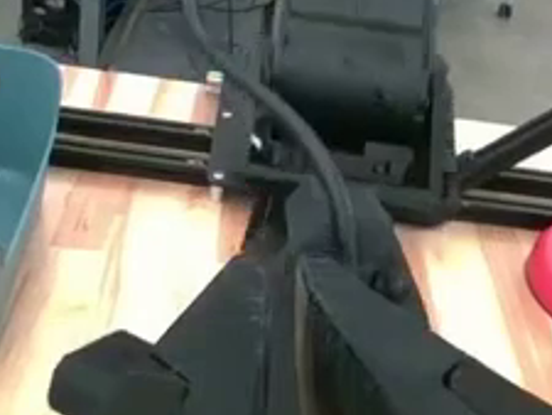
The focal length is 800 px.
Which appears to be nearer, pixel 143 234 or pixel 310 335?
pixel 310 335

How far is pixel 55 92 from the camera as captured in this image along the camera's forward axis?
0.622 meters

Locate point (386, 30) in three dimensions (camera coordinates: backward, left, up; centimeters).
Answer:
(-31.2, -4.3, 6.9)

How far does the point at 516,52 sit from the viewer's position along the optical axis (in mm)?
3076

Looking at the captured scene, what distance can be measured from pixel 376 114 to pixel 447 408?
24.6 centimetres

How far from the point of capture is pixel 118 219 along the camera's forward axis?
664 millimetres

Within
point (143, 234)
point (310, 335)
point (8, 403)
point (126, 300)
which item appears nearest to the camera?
point (310, 335)

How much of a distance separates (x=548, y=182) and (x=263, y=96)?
535mm

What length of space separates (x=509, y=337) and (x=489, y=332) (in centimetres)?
1.5

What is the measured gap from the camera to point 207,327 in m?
0.082

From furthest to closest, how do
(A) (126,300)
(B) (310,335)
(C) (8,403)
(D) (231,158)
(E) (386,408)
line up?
1. (D) (231,158)
2. (A) (126,300)
3. (C) (8,403)
4. (B) (310,335)
5. (E) (386,408)

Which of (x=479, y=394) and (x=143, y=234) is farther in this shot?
(x=143, y=234)

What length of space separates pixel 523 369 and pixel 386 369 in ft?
1.848

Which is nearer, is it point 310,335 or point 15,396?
point 310,335

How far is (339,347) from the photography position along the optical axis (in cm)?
8.2

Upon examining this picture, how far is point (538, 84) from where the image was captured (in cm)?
286.6

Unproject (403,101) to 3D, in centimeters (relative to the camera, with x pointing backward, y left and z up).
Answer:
(-30.4, -4.8, 4.0)

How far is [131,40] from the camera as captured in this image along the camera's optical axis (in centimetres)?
239.9

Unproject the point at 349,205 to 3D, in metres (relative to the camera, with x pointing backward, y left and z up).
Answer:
(-0.249, -0.022, 0.001)

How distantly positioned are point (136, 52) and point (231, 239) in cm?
177.4

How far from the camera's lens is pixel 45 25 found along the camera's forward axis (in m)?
2.436

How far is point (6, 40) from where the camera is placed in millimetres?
2575

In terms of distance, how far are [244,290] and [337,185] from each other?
161 millimetres
